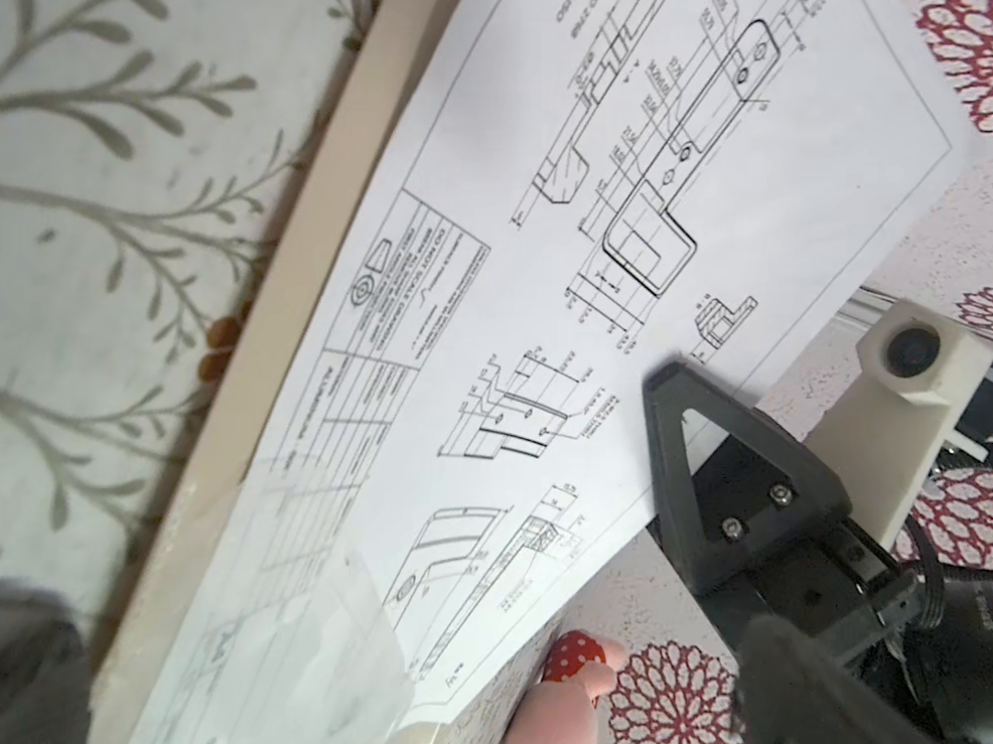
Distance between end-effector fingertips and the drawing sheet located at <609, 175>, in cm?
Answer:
It's 12.2 centimeters.
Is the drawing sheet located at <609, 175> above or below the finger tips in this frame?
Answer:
The drawing sheet located at <609, 175> appears above the finger tips in the frame.
